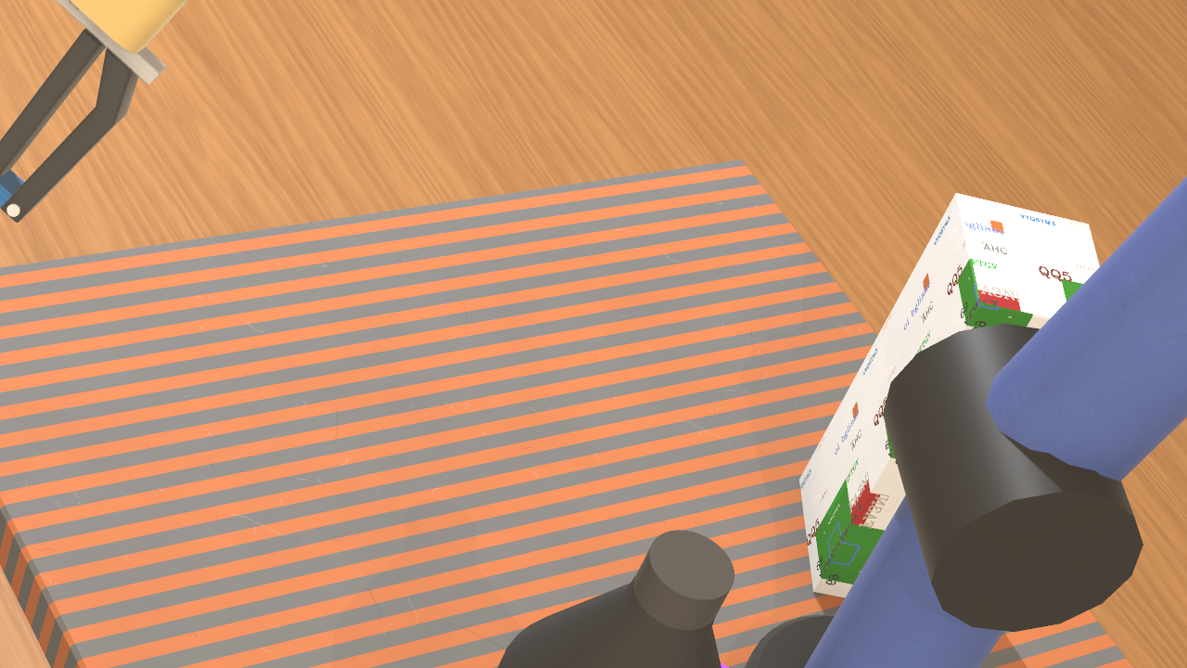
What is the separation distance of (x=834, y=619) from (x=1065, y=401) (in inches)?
7.47

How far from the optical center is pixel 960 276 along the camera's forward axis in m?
1.245

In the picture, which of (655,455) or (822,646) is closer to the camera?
(822,646)

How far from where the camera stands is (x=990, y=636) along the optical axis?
117.8 centimetres

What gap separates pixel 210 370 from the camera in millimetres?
1325

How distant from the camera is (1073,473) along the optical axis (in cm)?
109.5

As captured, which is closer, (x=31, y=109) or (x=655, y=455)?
(x=31, y=109)

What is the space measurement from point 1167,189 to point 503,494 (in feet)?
6.181

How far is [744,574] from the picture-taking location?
1342mm

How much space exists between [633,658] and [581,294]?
0.577 metres

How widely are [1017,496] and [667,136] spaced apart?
1.767 meters

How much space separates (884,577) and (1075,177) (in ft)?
6.262

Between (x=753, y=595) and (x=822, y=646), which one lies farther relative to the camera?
(x=753, y=595)

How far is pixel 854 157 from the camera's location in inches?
114.59

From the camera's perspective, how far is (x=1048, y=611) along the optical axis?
3.742 ft

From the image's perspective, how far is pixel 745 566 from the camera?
4.419 ft

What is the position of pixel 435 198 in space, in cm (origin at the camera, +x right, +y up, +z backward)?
(-15.5, 13.4, -263.6)

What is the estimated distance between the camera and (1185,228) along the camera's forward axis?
1047 millimetres

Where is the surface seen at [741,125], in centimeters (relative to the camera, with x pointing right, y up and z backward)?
(15.9, 22.4, -288.5)

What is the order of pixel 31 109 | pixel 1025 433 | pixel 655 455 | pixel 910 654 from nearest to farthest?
pixel 31 109
pixel 1025 433
pixel 910 654
pixel 655 455

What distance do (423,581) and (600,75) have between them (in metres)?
1.648

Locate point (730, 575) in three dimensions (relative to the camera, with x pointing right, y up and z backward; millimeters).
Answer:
(45, -80, -890)

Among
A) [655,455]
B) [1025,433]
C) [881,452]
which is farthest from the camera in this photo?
[655,455]
